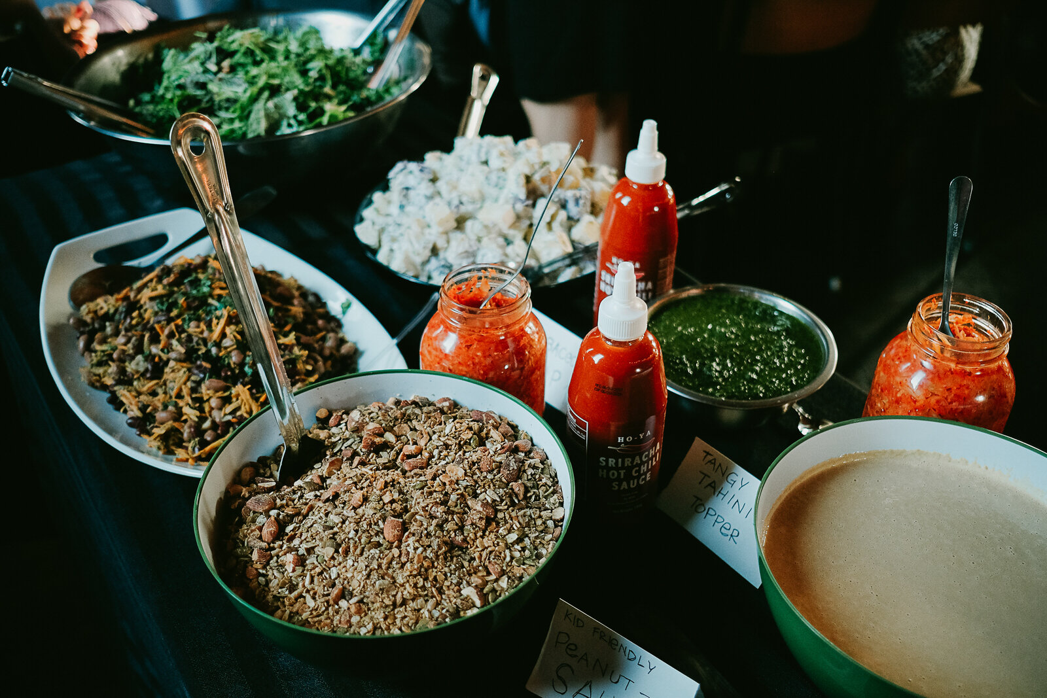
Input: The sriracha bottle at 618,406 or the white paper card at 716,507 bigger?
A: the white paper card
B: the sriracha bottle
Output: B
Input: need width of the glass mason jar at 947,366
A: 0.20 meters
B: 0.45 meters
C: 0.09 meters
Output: C
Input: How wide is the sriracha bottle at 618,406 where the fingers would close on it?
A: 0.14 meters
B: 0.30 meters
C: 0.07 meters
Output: C
